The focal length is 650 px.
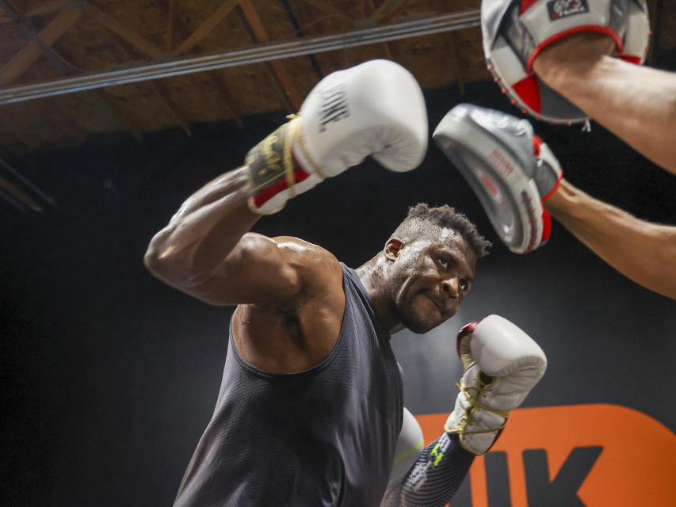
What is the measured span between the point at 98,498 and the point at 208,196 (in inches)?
133

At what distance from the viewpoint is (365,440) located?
1853mm

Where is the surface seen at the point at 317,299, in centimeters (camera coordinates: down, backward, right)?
(12, -172, -5)

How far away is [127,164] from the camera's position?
500 centimetres

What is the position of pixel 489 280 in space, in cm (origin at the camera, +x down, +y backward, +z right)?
(17, -401, 94)

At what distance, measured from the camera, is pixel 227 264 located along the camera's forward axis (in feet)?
4.71

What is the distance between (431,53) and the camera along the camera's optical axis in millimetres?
4318

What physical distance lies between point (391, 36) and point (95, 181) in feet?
8.59

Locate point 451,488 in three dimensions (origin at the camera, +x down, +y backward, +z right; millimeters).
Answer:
(846, -2330, 408)

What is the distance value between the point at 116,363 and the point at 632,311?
3325 millimetres

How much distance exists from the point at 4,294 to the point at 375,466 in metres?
4.11

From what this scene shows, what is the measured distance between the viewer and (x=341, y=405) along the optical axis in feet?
5.64

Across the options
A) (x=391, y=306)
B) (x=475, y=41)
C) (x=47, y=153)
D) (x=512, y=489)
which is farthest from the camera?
(x=47, y=153)

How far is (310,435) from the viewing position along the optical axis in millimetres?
1687

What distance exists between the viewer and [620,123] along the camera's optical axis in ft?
2.75

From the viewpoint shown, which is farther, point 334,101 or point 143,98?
point 143,98

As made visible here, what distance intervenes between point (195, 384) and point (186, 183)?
150 centimetres

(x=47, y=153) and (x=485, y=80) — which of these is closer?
(x=485, y=80)

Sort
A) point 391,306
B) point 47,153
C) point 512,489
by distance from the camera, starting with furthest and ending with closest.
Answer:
point 47,153 > point 512,489 > point 391,306

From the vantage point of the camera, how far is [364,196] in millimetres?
4512

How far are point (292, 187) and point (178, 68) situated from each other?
3.01 meters

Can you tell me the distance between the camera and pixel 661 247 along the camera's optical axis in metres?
1.38
